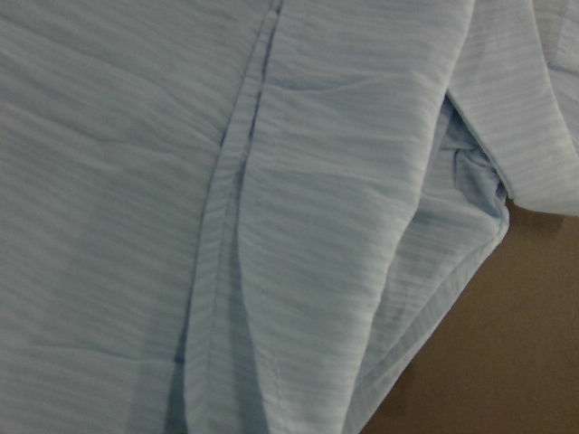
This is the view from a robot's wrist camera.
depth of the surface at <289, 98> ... 160 millimeters
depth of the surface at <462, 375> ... 174 millimeters
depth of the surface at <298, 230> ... 154 millimeters
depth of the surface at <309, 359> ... 150 millimeters
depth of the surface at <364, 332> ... 155 millimeters
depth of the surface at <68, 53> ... 144 millimeters
